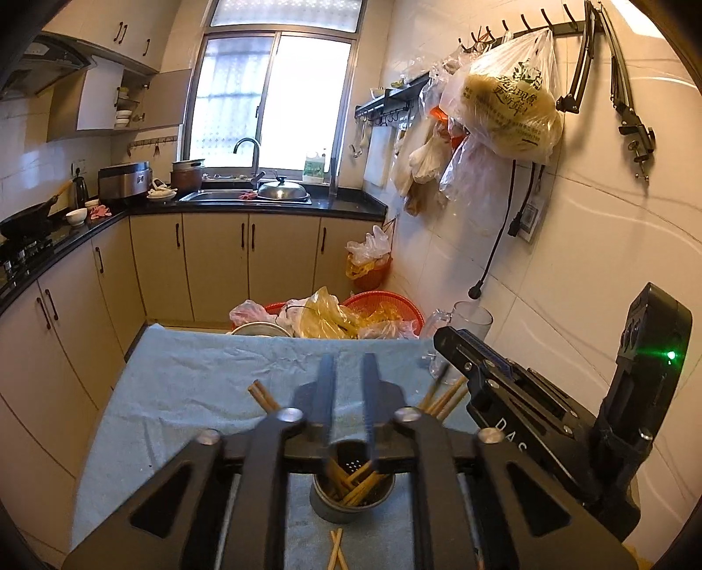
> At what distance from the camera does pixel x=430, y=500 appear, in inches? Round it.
I'd say 2 in.
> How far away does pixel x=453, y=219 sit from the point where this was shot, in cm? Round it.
82 cm, roughly.
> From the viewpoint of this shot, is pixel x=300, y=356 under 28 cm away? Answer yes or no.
no
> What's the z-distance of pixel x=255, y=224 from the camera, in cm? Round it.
Roughly 129 cm.
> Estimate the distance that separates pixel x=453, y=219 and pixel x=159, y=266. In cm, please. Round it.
Straight line: 150 cm.
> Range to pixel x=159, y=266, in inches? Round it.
About 50 in.
